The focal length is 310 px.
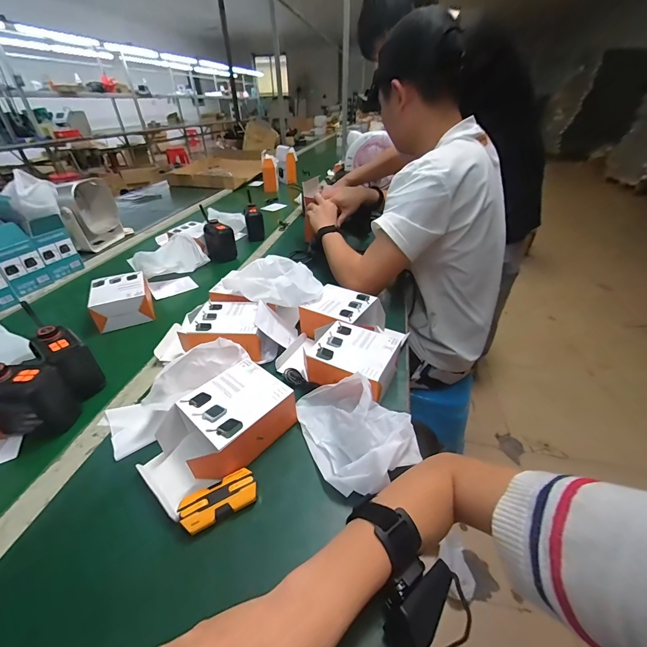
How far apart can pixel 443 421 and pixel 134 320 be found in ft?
2.69

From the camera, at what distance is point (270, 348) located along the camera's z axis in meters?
0.54

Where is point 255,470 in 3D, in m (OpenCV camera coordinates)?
(-0.082, 0.178, 0.381)

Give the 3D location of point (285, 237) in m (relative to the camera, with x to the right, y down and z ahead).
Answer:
(-0.122, -0.278, 1.020)

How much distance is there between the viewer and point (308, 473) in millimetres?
378

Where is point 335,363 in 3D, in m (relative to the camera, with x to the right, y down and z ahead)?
(0.016, 0.055, 0.435)

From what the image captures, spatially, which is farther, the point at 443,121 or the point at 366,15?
the point at 366,15

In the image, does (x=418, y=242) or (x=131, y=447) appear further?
(x=418, y=242)

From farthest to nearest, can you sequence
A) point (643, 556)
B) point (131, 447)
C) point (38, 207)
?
point (38, 207), point (131, 447), point (643, 556)

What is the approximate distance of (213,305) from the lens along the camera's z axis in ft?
1.84

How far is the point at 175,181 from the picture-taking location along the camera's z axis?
5.343 ft

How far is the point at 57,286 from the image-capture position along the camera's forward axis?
31.16 inches

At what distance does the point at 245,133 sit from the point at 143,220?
4.818 ft

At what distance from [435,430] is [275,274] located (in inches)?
25.29

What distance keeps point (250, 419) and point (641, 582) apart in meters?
0.32

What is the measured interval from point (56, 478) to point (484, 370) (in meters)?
1.60

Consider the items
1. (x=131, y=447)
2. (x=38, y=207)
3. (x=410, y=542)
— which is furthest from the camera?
(x=38, y=207)

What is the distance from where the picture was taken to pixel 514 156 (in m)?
1.20

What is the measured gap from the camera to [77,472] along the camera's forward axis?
38.3cm

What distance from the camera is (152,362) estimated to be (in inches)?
21.28

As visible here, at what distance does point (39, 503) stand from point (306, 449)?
30.6 centimetres

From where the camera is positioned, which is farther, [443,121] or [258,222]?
[258,222]

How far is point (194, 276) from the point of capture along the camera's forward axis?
829 mm
